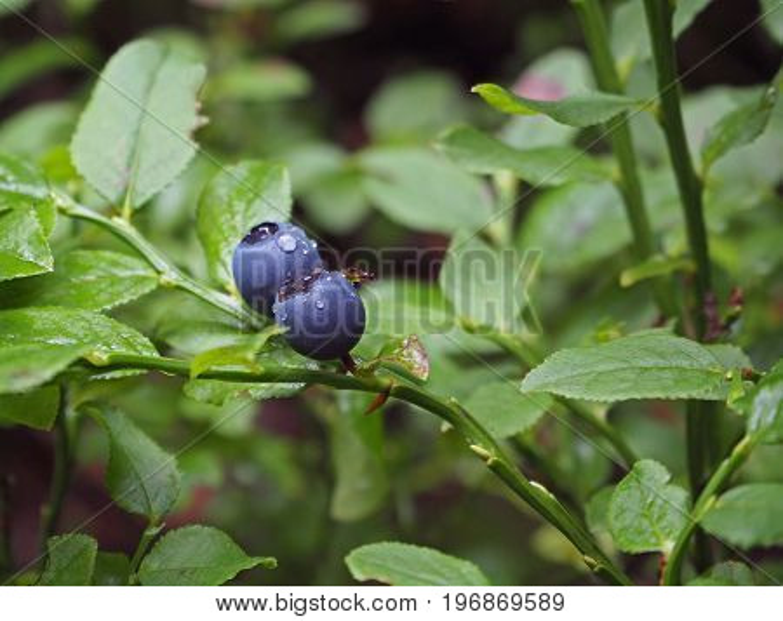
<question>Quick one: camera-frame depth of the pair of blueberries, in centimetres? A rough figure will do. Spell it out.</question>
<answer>twelve centimetres</answer>
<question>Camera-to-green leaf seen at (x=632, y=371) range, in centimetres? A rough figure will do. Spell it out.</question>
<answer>twelve centimetres</answer>
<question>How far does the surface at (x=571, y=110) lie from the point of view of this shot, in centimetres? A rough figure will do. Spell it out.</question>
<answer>thirteen centimetres</answer>
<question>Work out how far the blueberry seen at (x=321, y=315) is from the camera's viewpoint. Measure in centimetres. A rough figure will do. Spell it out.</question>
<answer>twelve centimetres</answer>
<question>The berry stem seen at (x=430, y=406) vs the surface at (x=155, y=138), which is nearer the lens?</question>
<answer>the berry stem seen at (x=430, y=406)</answer>
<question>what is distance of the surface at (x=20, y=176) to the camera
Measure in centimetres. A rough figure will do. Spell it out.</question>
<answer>fourteen centimetres</answer>
